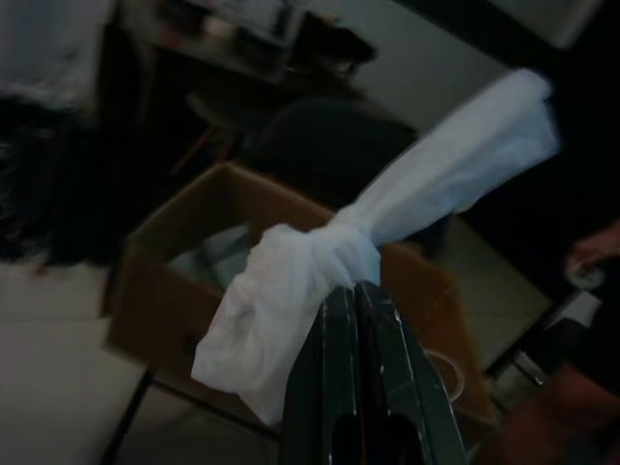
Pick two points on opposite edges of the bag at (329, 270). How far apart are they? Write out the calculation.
Real size ≈ 13.9 cm
Edge pixels: (209, 386), (535, 72)
Apparent size = √((535 - 209)² + (386 - 72)²) = 453 px
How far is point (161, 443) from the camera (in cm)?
79.0
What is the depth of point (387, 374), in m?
0.072
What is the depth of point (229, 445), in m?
0.834
